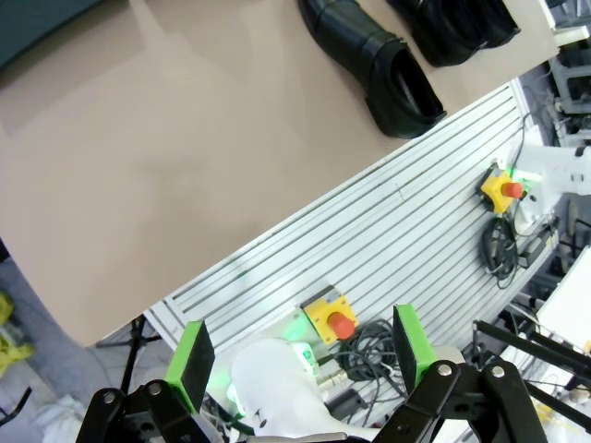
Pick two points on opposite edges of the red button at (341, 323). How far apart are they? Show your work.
True size ≈ 5.1 cm
Opposite edges: (333, 312), (350, 336)
Apparent size = √((350 - 333)² + (336 - 312)²) = 29 px
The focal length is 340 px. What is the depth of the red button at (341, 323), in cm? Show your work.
Distance = focal length · true size / apparent size = 340 · 5.1 / 29 = 59.8 cm
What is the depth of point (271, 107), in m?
0.408
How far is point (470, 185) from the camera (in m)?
0.711
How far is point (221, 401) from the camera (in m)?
0.585
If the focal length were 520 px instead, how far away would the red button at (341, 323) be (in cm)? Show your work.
Distance = focal length · true size / apparent size = 520 · 5.1 / 29 = 91.4 cm
